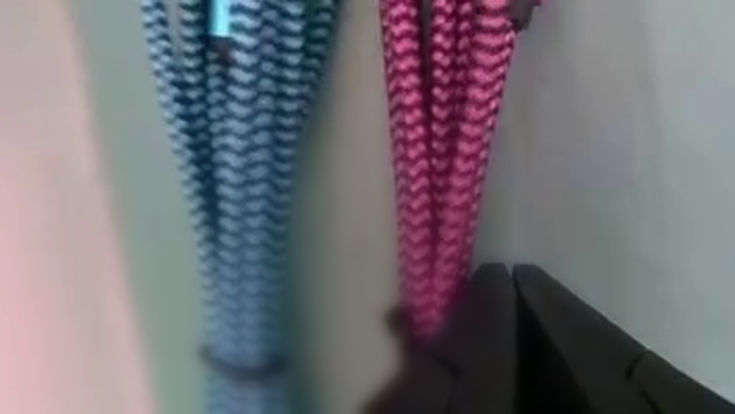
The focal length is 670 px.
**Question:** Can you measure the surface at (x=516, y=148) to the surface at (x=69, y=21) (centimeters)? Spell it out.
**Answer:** Eight centimetres

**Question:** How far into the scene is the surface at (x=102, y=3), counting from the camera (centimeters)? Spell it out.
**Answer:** Twelve centimetres

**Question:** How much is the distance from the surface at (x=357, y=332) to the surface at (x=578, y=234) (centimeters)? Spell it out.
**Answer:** Four centimetres

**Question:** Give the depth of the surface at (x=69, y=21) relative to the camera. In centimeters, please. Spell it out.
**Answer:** Twelve centimetres

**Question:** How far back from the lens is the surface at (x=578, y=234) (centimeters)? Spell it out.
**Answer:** Eleven centimetres

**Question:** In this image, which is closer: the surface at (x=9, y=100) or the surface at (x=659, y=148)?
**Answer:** The surface at (x=659, y=148)

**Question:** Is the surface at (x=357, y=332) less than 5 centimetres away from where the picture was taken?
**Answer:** No

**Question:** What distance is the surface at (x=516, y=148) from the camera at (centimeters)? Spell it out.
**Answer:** Eleven centimetres

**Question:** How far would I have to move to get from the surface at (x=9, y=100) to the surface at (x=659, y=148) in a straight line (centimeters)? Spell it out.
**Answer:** Eleven centimetres

